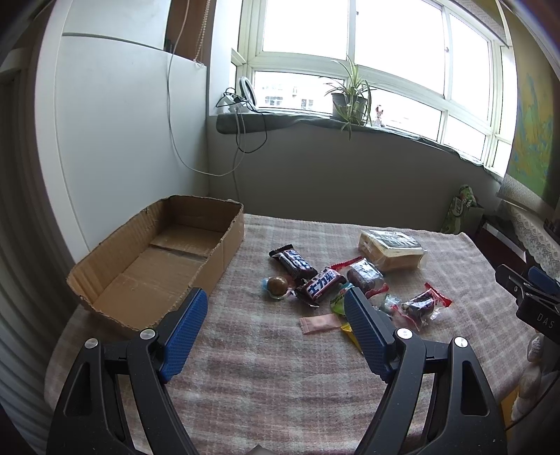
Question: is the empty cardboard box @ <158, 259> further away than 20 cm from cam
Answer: yes

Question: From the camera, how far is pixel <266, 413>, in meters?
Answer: 0.144 m

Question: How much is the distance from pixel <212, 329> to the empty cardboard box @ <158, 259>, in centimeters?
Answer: 16.2 cm

